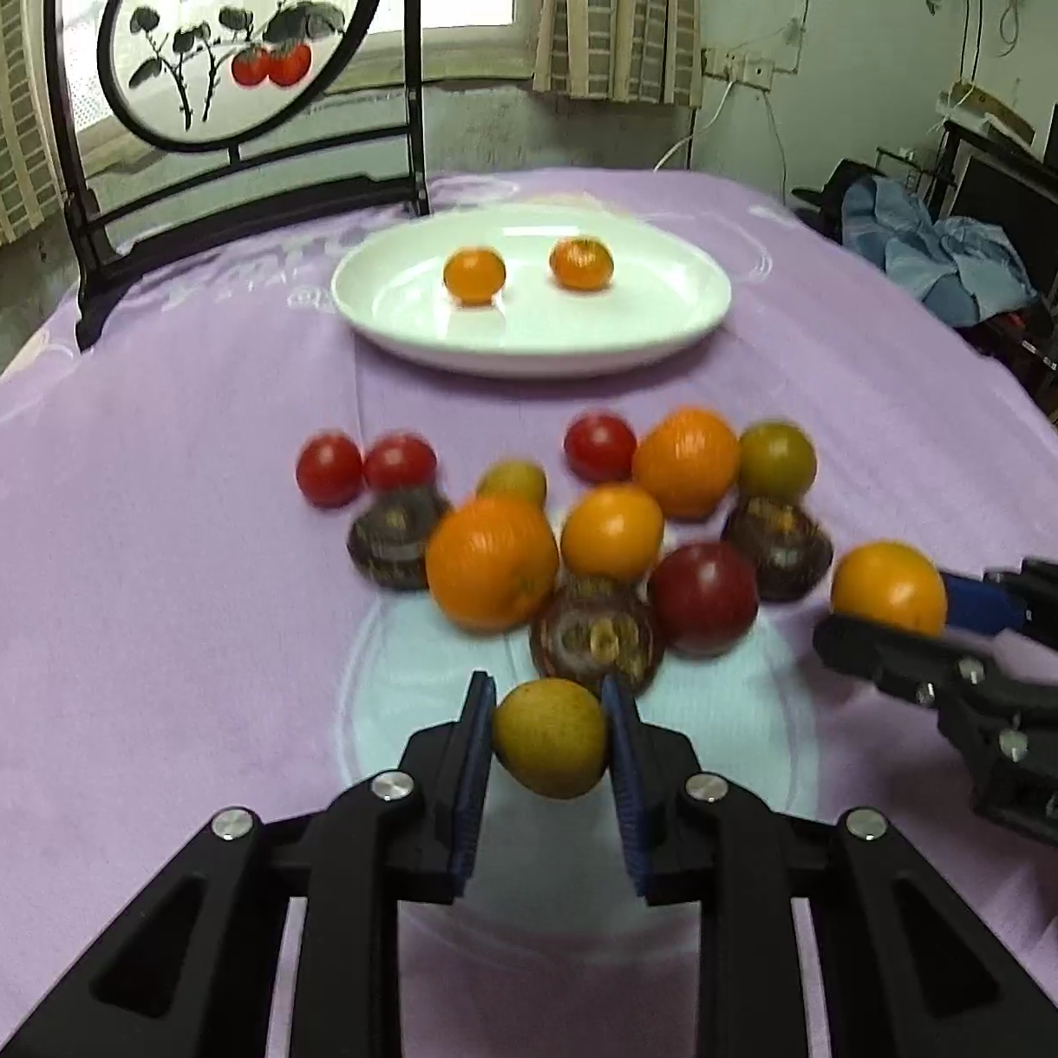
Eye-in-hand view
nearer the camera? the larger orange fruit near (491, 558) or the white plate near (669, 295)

The larger orange fruit

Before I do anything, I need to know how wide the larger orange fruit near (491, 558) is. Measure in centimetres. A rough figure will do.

About 4 cm

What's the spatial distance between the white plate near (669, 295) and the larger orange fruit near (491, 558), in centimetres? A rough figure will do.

About 27 cm

